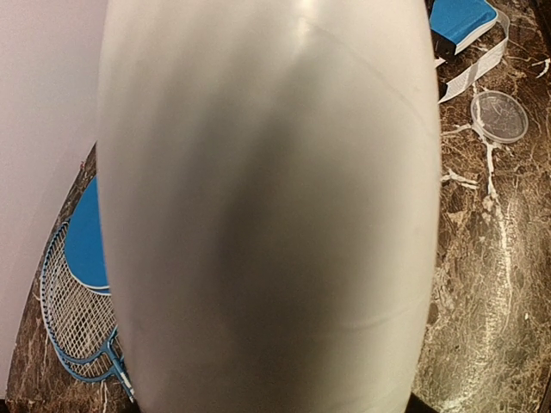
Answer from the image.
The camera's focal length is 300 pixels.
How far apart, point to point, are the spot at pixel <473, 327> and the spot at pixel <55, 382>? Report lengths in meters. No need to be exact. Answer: It's about 0.53 m.
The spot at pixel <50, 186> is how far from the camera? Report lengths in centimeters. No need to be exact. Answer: 46 cm.
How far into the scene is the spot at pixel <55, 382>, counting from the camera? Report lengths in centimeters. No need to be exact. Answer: The camera is 31 cm from the spot at pixel <55, 382>.
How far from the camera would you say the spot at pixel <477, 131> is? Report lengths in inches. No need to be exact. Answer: Somewhere near 9 in.
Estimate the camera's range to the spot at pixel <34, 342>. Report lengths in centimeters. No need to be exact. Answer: Its depth is about 36 cm.
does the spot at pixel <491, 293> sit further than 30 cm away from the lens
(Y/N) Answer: N
